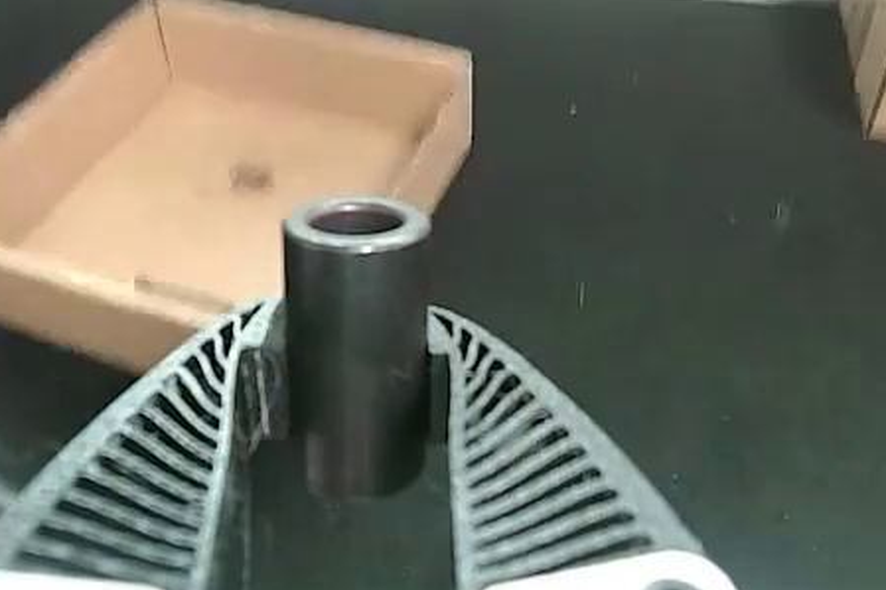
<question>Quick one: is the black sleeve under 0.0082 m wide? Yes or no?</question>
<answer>No</answer>
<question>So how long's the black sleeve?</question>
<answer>0.041 m</answer>
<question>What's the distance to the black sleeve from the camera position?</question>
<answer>0.112 m</answer>
